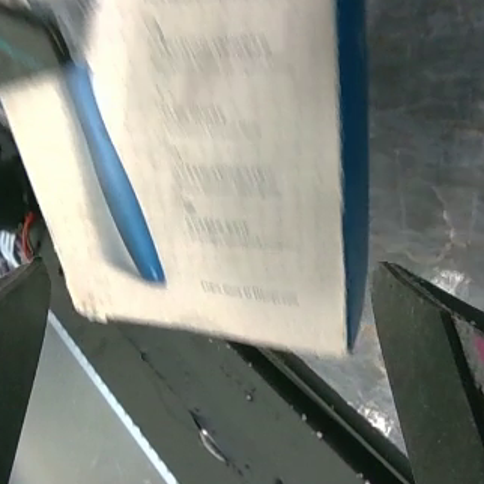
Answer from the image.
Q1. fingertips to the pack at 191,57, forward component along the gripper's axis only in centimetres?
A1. 5.3

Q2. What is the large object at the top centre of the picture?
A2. A box with printed text

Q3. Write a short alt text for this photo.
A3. A blurry wrist-camera view of a pale box with blue edging and printed text, above a dark surface and between two dark gripper fingers.

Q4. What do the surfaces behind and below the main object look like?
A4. There is a scuffed dark grey surface on the right and dark, metal-looking parts below.

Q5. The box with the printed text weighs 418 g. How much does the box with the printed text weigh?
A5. 418 g

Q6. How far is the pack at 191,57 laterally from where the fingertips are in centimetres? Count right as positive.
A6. -0.5

